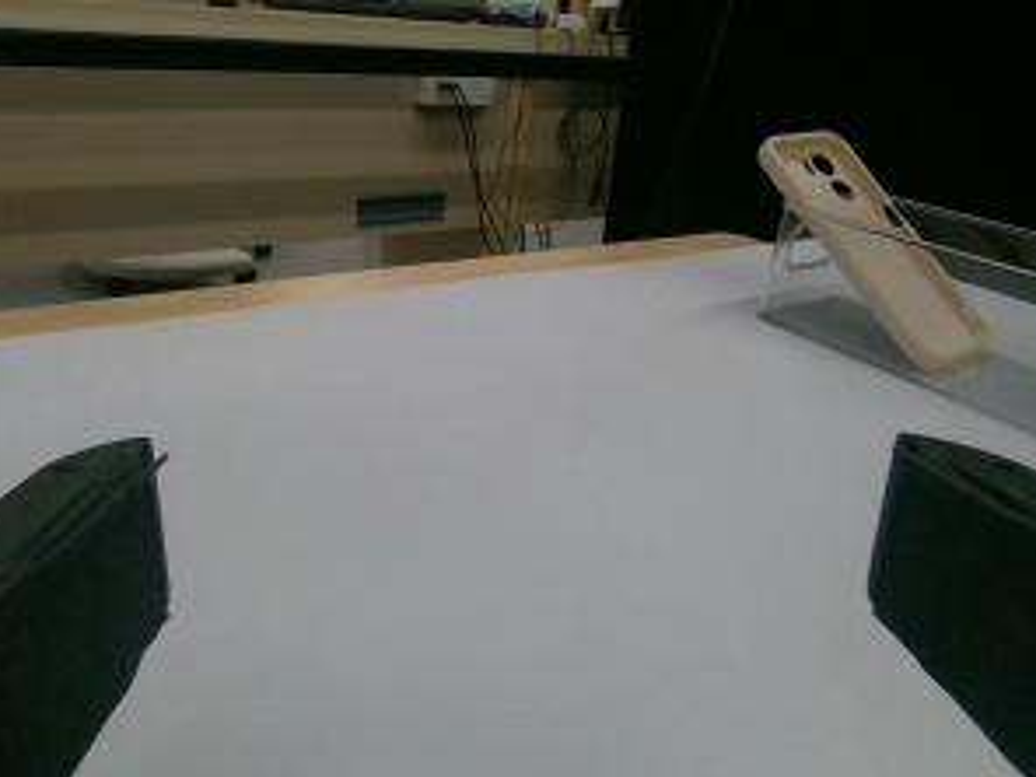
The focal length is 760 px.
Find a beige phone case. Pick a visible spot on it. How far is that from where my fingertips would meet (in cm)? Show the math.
Where the fingertips would meet: pixel (500, 470), depth ≈ 11.4 cm
Beige phone case: pixel (925, 313), depth ≈ 43.0 cm
Ahead = object depth - fingertip depth = 43.0 - 11.4 = 31.6 cm
Right of the fingertips ≈ 27.0 cm
Down from the fingertips ≈ -6.9 cm
Straight-line distance = √(ahead² + right² + down²) = √(31.6² + 27.0² + (-6.9)²) = 42.1 cm
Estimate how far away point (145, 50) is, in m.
0.984
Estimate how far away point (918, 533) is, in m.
0.088
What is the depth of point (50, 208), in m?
1.293
